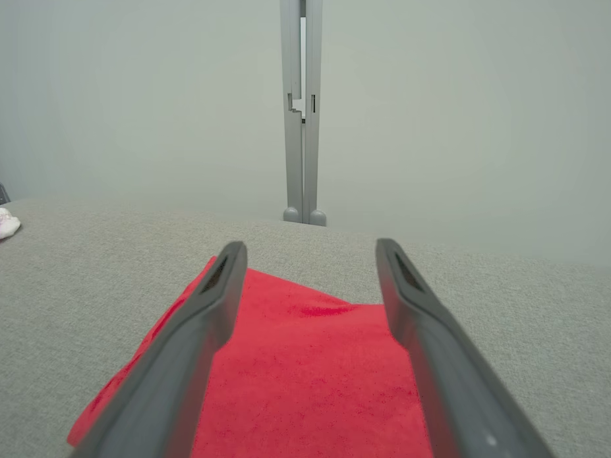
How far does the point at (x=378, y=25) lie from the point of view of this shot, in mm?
about 583 millimetres
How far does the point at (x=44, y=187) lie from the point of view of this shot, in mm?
about 988 millimetres
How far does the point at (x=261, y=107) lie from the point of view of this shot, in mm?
about 706 millimetres
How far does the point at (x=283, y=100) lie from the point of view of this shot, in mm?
about 688 millimetres
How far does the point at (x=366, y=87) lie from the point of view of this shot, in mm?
about 638 millimetres
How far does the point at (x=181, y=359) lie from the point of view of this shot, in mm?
about 67 millimetres
